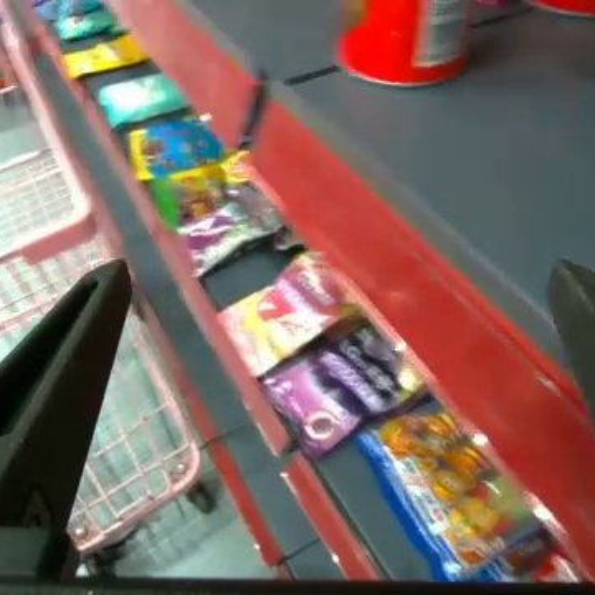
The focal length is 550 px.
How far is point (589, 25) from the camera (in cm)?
33.5
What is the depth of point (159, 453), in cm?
110.1
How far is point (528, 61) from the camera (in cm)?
31.1
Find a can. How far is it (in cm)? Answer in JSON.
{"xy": [404, 42], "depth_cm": 26.6}
